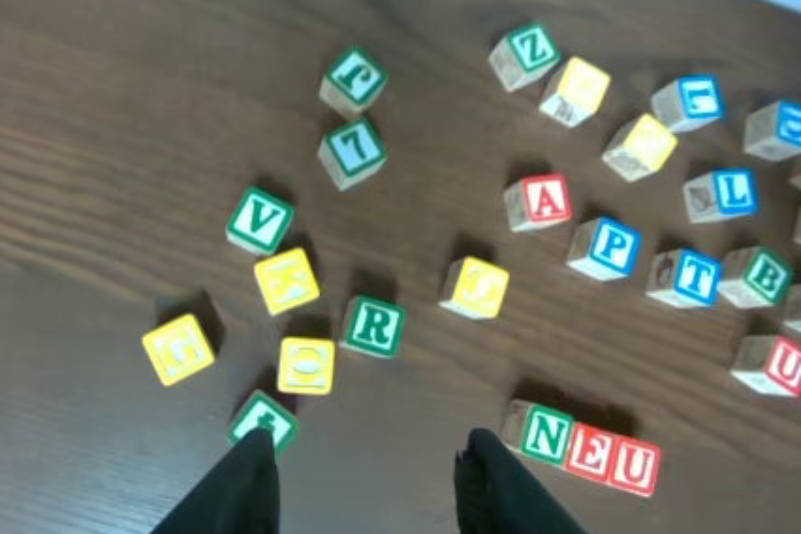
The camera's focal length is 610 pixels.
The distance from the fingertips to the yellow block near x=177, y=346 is 26.0 cm.
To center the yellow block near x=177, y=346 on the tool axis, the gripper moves 10.1 cm to the left and 12.4 cm down.
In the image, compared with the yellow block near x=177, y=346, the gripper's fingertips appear lower.
